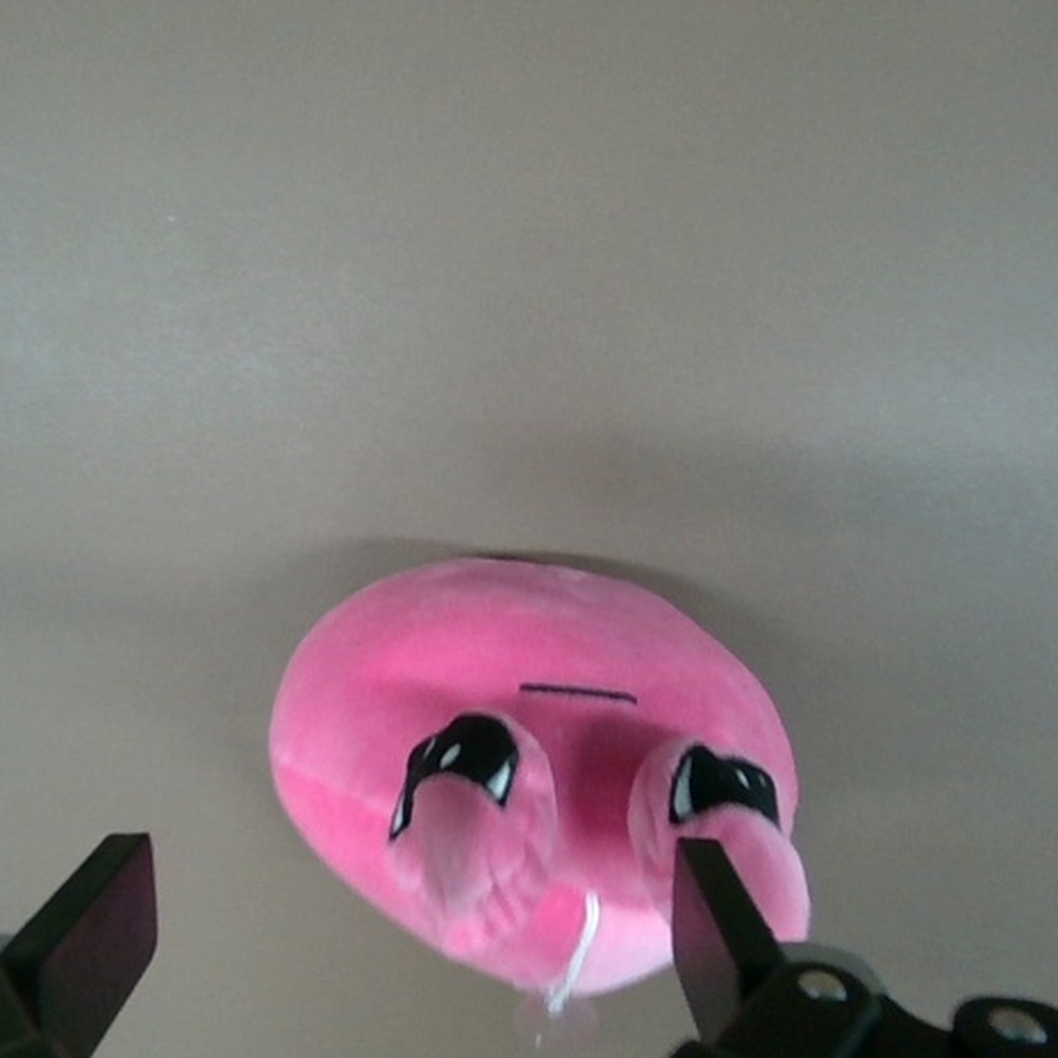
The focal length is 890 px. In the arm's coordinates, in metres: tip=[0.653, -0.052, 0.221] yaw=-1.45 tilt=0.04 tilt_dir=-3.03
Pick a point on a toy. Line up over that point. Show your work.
Toy: pixel (503, 738)
Where the gripper would land: (426, 788)
Offset right in the picture ≈ 0.020 m
Offset up in the picture ≈ 0.008 m
Picture right, in the arm's axes = (cos(yaw), sin(yaw)) = (cos(-1.45), sin(-1.45)) = (0.121, -0.993)
Picture up, in the arm's axes = (-sin(yaw), cos(yaw)) = (0.993, 0.121)
Move = offset right · picture right + offset up · picture up = 0.020 · (0.121, -0.993) + 0.008 · (0.993, 0.121) = (0.010, -0.019) m
Target = tip + move = (0.653, -0.052) + (0.010, -0.019) = (0.663, -0.071) m
Distance to move = √(0.010² + (-0.019)²) = 0.021 m
Lined up before the move (within 0.02 m)? 0.021 ≥ 0.02, so no
